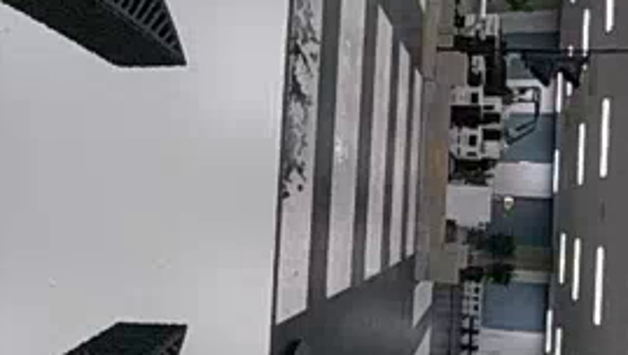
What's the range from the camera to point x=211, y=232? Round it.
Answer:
0.5 metres
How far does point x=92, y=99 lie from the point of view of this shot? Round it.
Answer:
0.4 metres
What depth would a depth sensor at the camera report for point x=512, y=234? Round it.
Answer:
12.7 metres
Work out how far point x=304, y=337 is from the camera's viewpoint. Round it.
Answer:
2.8 metres
